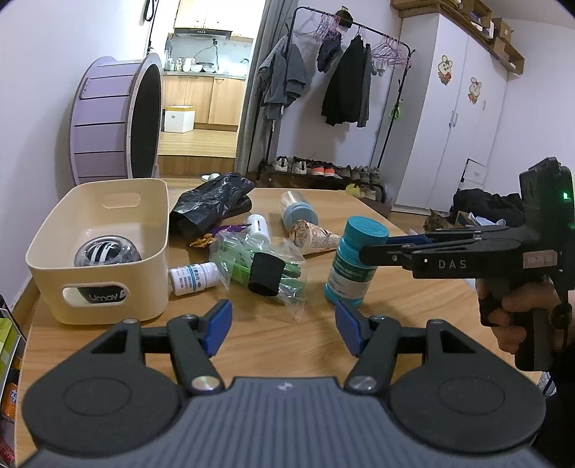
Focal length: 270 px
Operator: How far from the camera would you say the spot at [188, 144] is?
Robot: approximately 226.3 cm
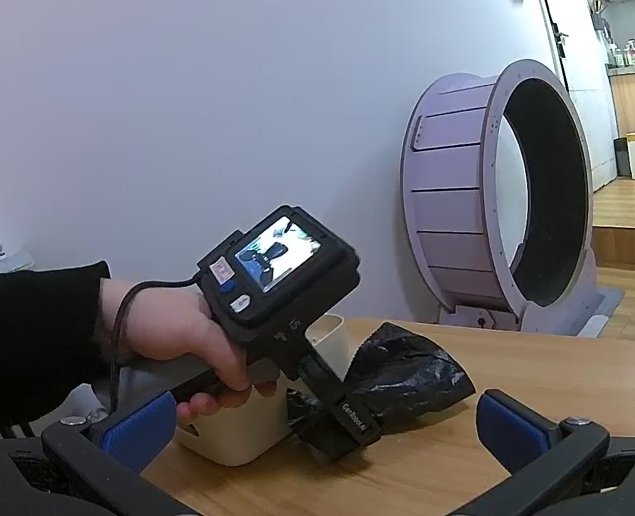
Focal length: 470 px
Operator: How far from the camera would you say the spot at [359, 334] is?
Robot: approximately 59.1 cm
